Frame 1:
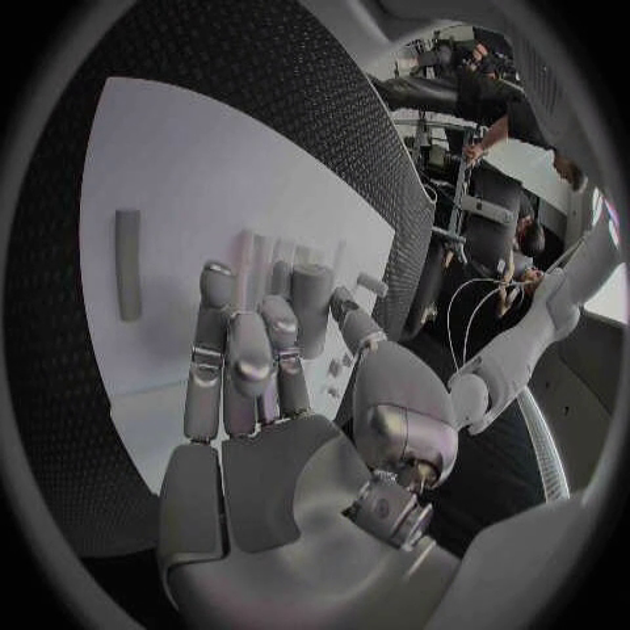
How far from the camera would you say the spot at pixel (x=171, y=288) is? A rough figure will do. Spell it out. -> nine centimetres
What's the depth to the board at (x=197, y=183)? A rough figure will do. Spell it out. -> eight centimetres
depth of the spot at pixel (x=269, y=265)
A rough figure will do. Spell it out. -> thirteen centimetres
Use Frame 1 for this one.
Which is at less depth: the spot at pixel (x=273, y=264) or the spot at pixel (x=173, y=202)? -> the spot at pixel (x=173, y=202)
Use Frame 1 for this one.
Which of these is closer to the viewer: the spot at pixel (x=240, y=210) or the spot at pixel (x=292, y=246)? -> the spot at pixel (x=240, y=210)
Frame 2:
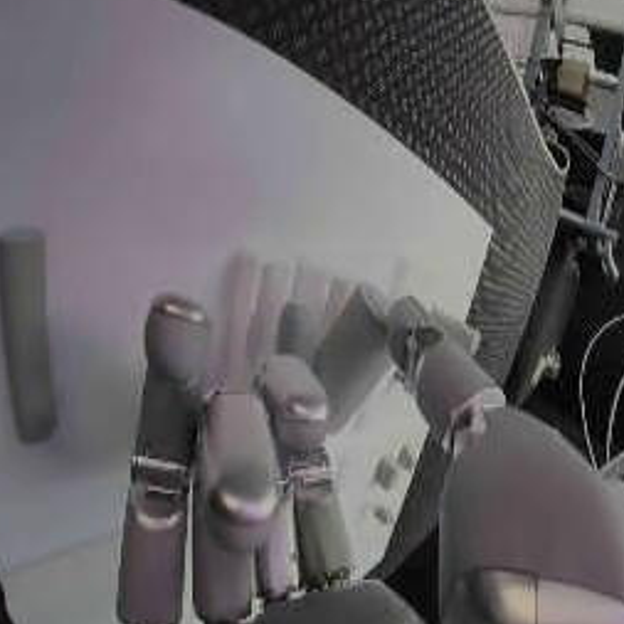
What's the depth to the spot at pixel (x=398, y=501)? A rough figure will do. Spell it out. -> thirty-five centimetres
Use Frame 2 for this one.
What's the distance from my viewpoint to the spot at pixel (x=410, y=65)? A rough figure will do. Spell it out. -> seventeen centimetres
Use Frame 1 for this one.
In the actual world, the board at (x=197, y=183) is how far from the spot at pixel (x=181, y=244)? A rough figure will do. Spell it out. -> three centimetres
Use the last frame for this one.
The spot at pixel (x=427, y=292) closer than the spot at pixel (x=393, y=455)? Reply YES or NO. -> YES
